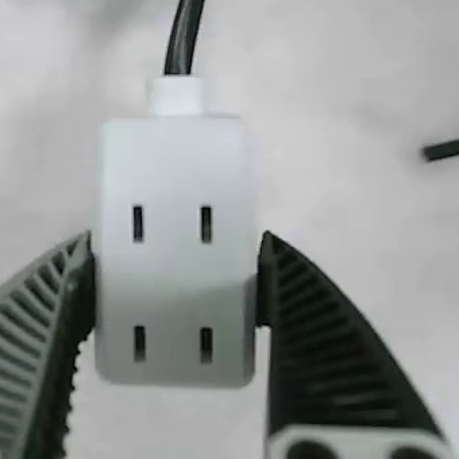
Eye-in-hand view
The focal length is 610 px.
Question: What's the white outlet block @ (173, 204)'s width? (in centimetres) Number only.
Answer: 3

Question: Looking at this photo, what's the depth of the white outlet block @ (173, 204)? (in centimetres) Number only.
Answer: 11

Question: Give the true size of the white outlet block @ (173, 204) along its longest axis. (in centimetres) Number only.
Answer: 5

